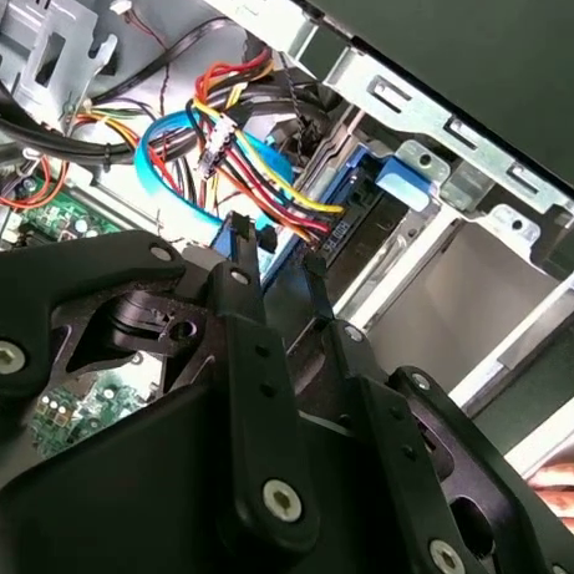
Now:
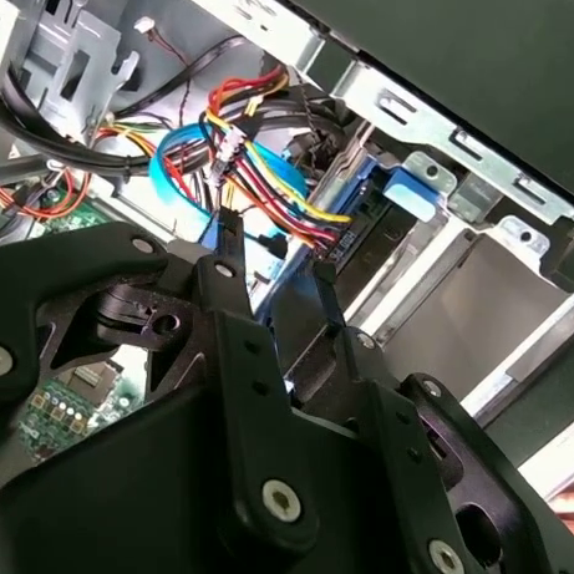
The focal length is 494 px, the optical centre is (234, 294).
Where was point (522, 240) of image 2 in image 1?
[513, 229]
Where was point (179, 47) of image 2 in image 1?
[158, 30]
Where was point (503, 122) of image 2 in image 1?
[498, 111]
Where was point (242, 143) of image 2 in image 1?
[232, 133]
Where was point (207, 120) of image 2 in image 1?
[194, 108]
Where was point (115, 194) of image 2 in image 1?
[93, 183]
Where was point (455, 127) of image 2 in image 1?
[449, 116]
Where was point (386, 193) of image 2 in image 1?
[379, 182]
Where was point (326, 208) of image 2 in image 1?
[317, 198]
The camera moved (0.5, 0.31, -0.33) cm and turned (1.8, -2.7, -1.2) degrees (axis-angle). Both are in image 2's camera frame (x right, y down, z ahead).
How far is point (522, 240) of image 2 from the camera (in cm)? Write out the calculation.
Match in image 1: (513, 229)
Lens distortion: small
Without the rotation = (513, 229) rotated by (-1.8, 2.7, 1.2) degrees = (545, 249)
Shift in x = 545 − 522 = 23 px
Pixels from centre = 545 − 234 = 311 px
Depth = (focal length × move right − pixels from centre × move ahead) ÷ shift = (494 × 0.5 − 311 × (-0.33)) ÷ 23 = (247 − (-102.63)) ÷ 23 = 349.63 ÷ 23 = 15.2 cm
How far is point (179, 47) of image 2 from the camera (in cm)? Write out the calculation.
Match in image 1: (158, 30)
Lens distortion: small
Without the rotation = (158, 30) rotated by (-1.8, 2.7, 1.2) degrees = (188, 50)
Shift in x = 188 − 179 = 9 px, too small to triangulate
Estimated depth ≈ 30.7 cm
